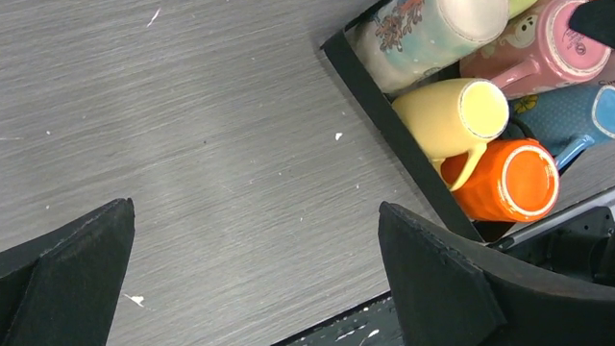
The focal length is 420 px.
Should the gripper move right or left so that it ends up closer to the orange cup?
A. left
B. right
B. right
To move the orange cup seen at (x=509, y=190) onto the spot where the blue mug seen at (x=575, y=117) is, which way and how far in camera left/right, up/down and forward/back?
A. left 79 mm; up 73 mm; forward 18 mm
B. right 79 mm; up 73 mm; forward 18 mm
C. left 79 mm; down 73 mm; forward 18 mm
D. right 79 mm; down 73 mm; forward 18 mm
B. right 79 mm; up 73 mm; forward 18 mm
